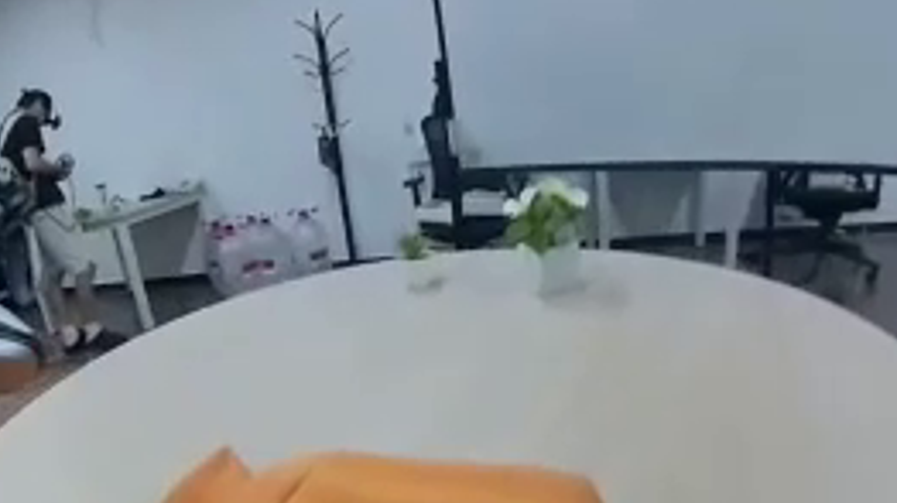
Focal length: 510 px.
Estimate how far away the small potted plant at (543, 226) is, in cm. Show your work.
Actual size ≈ 13.3 cm
Endpoints: (537, 281), (550, 179)
Apparent size = √((550 − 537)² + (281 − 179)²) = 103 px
Distance = focal length × actual size / apparent size = 510 × 13.3 / 103 = 65.9 cm
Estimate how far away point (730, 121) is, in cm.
94.0
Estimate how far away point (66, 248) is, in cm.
274.4
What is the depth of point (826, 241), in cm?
236.3
